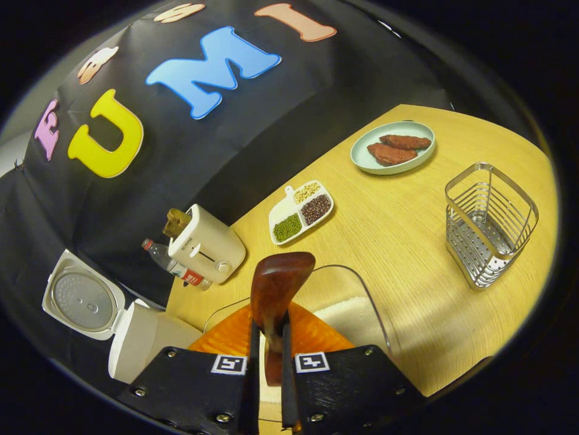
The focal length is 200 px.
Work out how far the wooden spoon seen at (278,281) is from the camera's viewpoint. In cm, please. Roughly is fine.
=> 9
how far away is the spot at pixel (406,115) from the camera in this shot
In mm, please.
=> 442
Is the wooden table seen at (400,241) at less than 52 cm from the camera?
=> Yes.
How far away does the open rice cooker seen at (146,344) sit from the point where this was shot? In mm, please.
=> 155
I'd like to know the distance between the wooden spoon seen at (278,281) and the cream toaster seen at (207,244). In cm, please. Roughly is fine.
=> 34
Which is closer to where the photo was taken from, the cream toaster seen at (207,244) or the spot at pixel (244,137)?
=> cream toaster seen at (207,244)
